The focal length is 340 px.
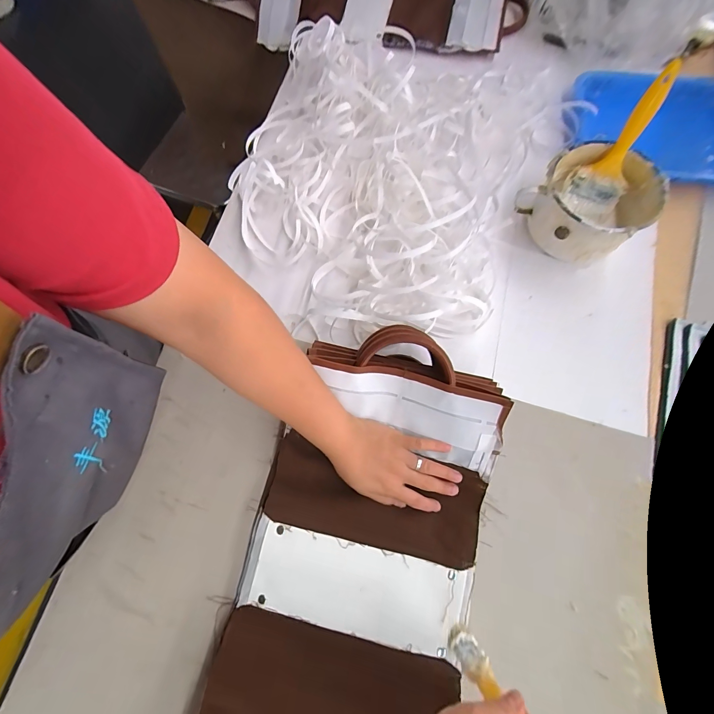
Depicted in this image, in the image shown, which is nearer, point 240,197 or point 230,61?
point 240,197

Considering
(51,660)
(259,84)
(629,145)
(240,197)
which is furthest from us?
(259,84)

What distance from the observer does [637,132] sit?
426 mm

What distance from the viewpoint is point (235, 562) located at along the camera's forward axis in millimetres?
403

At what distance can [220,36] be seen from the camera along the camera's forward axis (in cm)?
81.4

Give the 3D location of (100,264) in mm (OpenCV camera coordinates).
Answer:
(-132, -47, 174)

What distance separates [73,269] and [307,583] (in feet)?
1.220

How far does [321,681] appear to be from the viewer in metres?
0.338

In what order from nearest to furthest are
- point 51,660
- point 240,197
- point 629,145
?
point 51,660, point 629,145, point 240,197

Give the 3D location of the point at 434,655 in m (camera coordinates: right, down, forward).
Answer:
(0.082, 0.316, 0.359)

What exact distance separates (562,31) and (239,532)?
92.6 centimetres

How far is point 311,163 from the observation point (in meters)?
0.547

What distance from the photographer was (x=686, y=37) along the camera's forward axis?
51.7 centimetres

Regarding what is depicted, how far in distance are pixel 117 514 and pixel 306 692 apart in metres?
0.289

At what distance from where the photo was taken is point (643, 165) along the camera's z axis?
439 mm

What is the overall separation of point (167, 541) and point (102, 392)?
0.981 ft

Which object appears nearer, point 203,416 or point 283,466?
point 283,466

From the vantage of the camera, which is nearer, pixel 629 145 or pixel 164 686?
pixel 164 686

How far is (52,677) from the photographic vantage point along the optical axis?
14.35 inches

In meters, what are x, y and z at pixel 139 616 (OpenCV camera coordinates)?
(-0.250, 0.298, 0.389)

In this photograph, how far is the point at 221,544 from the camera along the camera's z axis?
0.409m

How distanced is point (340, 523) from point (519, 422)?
25.6 centimetres

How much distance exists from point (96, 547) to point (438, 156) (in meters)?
0.689
